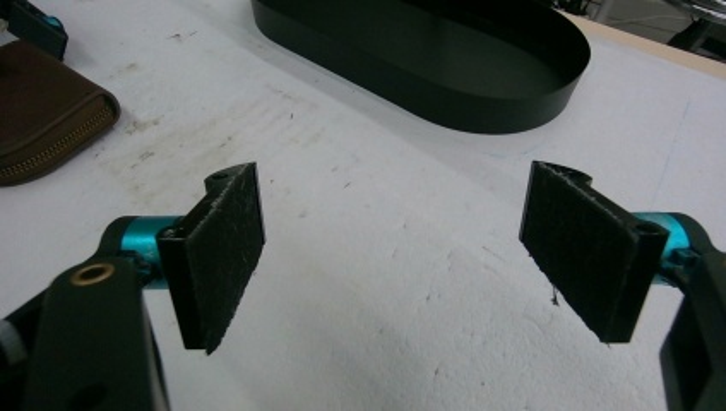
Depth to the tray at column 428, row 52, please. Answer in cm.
30.7 cm.

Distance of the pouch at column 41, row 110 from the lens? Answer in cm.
21.5 cm.

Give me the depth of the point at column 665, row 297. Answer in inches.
7.0 in.

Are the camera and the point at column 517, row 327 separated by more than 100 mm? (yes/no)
Yes.

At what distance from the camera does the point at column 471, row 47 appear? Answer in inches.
12.3 in.

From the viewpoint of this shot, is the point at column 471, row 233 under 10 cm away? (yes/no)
No.

